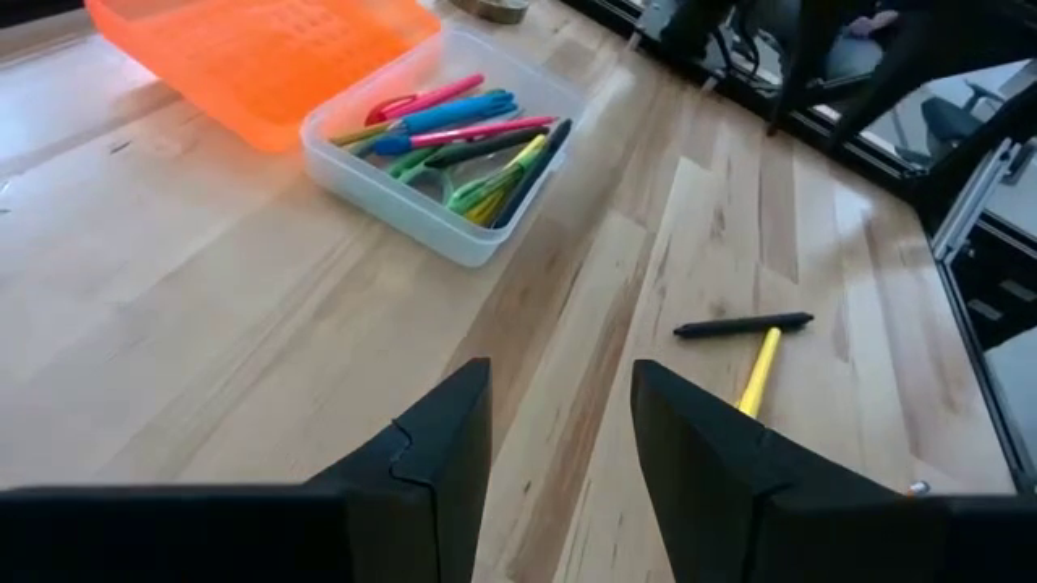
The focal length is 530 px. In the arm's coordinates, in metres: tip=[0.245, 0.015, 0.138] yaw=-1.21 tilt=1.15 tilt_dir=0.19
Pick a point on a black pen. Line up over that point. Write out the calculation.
Black pen: pixel (559, 135)
Going straight down, the gripper lands at: (418, 581)
Gap right in the image: about 0.055 m
Gap up in the image: about 0.299 m
Image right, in the arm's axes = (cos(yaw), sin(yaw)) = (cos(-1.21), sin(-1.21)) = (0.353, -0.936)
Image up, in the arm's axes = (-sin(yaw), cos(yaw)) = (0.936, 0.353)
Move = gap right * image right + gap up * image up = 0.055 * (0.353, -0.936) + 0.299 * (0.936, 0.353) = (0.299, 0.054) m
Target = tip + move = (0.245, 0.015) + (0.299, 0.054) = (0.544, 0.069) m
Length of the move = sqrt(0.299^2 + 0.054^2) = 0.304 m
Lined up to begin with (within 0.02 m)? 0.304 >= 0.02, so no
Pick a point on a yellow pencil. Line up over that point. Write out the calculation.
Yellow pencil: pixel (762, 374)
Going straight down, the gripper lands at: (418, 581)
Gap right in the image: about 0.207 m
Gap up in the image: about 0.140 m
Image right, in the arm's axes = (cos(yaw), sin(yaw)) = (cos(-1.21), sin(-1.21)) = (0.353, -0.936)
Image up, in the arm's axes = (-sin(yaw), cos(yaw)) = (0.936, 0.353)
Move = gap right * image right + gap up * image up = 0.207 * (0.353, -0.936) + 0.140 * (0.936, 0.353) = (0.204, -0.144) m
Target = tip + move = (0.245, 0.015) + (0.204, -0.144) = (0.449, -0.129) m
Length of the move = sqrt(0.204^2 + (-0.144)^2) = 0.250 m
Lined up to begin with (within 0.02 m)? 0.250 >= 0.02, so no
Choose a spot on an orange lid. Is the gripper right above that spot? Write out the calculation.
Orange lid: pixel (256, 57)
Going straight down, the gripper lands at: (418, 581)
Gap right in the image: about -0.158 m
Gap up in the image: about 0.293 m
Image right, in the arm's axes = (cos(yaw), sin(yaw)) = (cos(-1.21), sin(-1.21)) = (0.353, -0.936)
Image up, in the arm's axes = (-sin(yaw), cos(yaw)) = (0.936, 0.353)
Move = gap right * image right + gap up * image up = -0.158 * (0.353, -0.936) + 0.293 * (0.936, 0.353) = (0.218, 0.251) m
Target = tip + move = (0.245, 0.015) + (0.218, 0.251) = (0.463, 0.266) m
Length of the move = sqrt(0.218^2 + 0.251^2) = 0.332 m
Lined up (within 0.02 m)? 0.332 >= 0.02, so no
